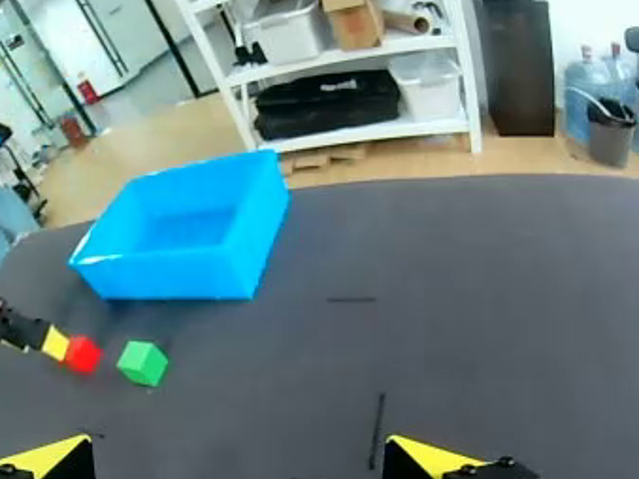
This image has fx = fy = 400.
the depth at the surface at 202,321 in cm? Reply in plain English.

I'd estimate 37.7 centimetres.

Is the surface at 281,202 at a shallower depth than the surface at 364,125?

Yes.

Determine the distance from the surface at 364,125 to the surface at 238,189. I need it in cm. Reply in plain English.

Best guess: 150.5 centimetres.

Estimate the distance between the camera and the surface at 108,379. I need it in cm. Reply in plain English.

That's 34.6 centimetres.

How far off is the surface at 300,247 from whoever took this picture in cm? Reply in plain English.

I'd say 42.2 centimetres.

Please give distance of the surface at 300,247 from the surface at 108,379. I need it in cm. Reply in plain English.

Roughly 24.5 centimetres in a straight line.

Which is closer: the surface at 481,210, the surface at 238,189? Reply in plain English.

The surface at 481,210, it seems.

